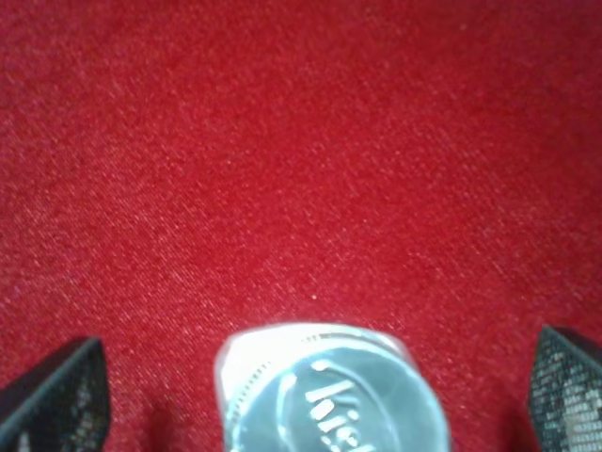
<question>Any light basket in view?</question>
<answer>No.</answer>
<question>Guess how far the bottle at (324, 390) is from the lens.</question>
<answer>About 82 mm.</answer>
